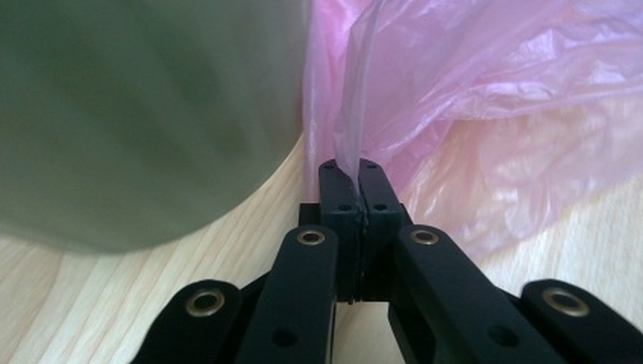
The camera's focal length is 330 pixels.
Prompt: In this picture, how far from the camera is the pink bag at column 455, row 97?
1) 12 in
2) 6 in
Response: 2)

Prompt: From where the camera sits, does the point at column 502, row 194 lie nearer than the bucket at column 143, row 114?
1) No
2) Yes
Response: 1)

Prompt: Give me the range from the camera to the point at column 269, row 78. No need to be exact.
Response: 4 in

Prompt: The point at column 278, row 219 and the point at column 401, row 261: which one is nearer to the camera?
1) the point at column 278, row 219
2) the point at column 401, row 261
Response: 2)

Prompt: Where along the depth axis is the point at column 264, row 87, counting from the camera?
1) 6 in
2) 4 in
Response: 2)

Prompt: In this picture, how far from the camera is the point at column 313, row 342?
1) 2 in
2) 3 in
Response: 1)

